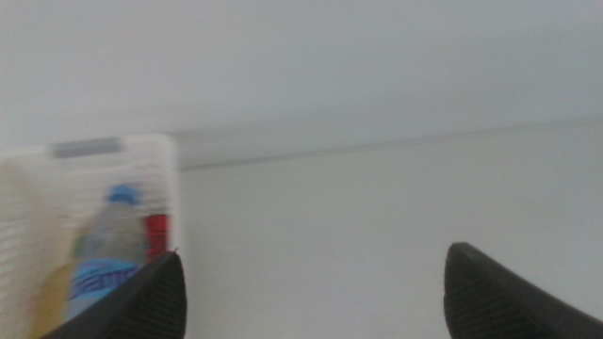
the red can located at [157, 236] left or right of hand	Left
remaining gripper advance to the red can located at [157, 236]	35.3cm
